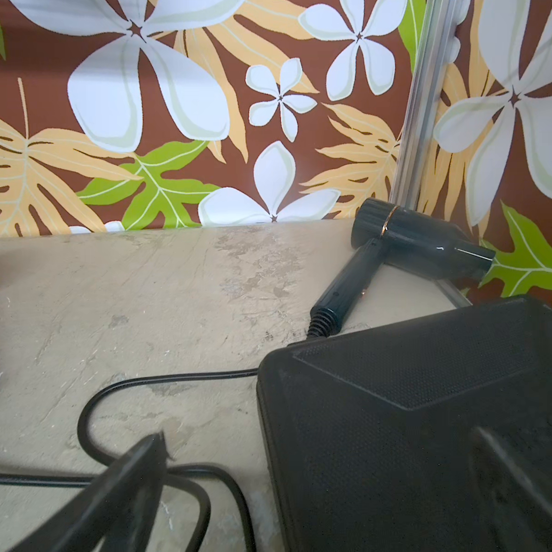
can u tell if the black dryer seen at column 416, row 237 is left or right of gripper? right
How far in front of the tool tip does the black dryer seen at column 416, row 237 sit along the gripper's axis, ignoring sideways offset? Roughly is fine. approximately 27 centimetres
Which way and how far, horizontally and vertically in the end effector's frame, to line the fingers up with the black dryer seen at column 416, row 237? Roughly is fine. right by 11 centimetres, down by 3 centimetres
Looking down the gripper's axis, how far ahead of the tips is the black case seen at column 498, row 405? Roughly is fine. approximately 6 centimetres
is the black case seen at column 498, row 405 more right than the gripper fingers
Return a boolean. true
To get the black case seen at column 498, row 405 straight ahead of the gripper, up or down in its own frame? down
